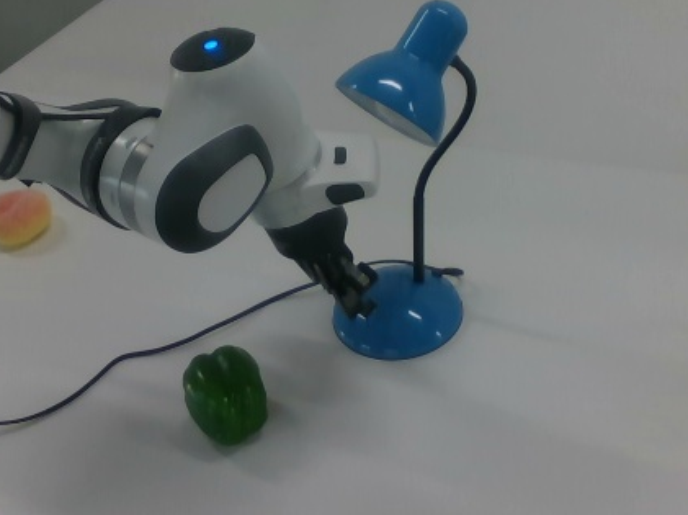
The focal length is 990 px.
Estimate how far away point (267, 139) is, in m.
0.80
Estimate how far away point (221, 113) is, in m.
0.76
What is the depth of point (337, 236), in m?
0.90
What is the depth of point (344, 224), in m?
0.91
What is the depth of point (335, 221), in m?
0.90
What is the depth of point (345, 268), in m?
0.92
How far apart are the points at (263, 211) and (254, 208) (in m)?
0.009
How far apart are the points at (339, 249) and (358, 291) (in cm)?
4.3
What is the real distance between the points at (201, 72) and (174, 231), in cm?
12.2
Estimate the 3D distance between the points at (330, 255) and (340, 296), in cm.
7.7
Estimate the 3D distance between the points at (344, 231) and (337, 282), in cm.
7.1
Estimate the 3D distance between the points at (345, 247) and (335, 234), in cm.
2.2
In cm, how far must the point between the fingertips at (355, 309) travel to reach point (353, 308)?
2.5
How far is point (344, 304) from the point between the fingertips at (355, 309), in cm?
2.9
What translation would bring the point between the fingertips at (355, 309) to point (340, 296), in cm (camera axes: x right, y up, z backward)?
-1.6, 1.9, 4.5
